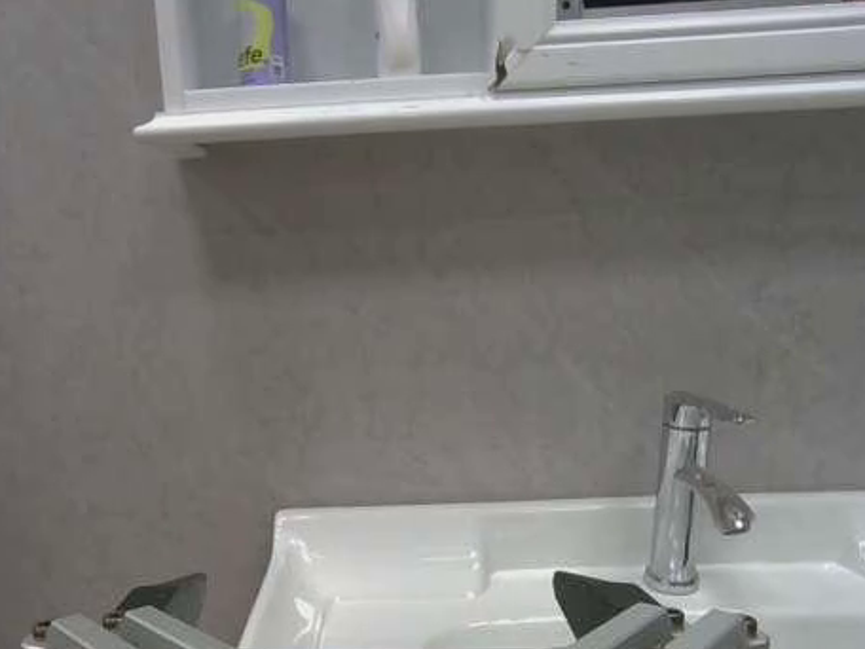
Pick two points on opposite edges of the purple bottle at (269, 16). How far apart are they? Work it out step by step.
Actual size ≈ 4.0 cm
Edge pixels: (239, 18), (286, 16)
Apparent size = √((286 − 239)² + (18 − 16)²) = 47 px
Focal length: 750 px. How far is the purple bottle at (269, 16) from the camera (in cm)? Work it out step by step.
Distance from the camera = focal length × actual size ÷ apparent size = 750 × 4.0 ÷ 47 = 63.8 cm
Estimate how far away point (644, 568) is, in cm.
74.3
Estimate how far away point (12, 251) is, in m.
0.746
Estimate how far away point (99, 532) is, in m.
0.809
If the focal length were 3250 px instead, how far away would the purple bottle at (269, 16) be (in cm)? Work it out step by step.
Distance from the camera = focal length × actual size ÷ apparent size = 3250 × 4.0 ÷ 47 = 276.6 cm
